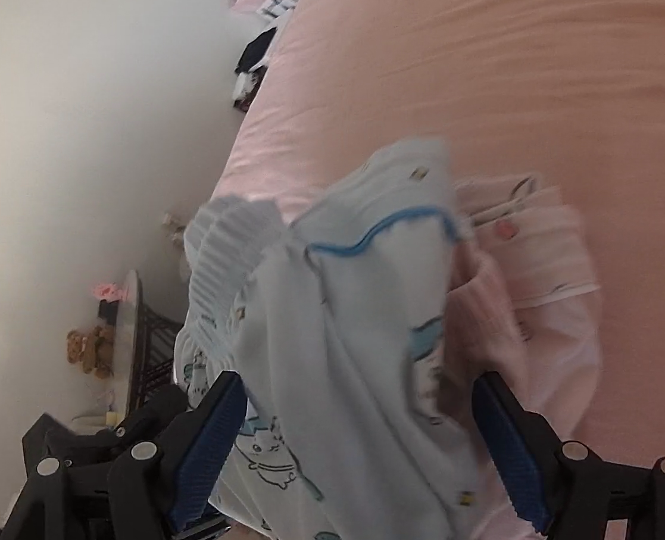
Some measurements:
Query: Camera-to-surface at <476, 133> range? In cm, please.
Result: 27.6
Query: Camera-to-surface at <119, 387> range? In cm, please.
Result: 123.2
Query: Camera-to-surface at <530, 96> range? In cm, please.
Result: 24.1
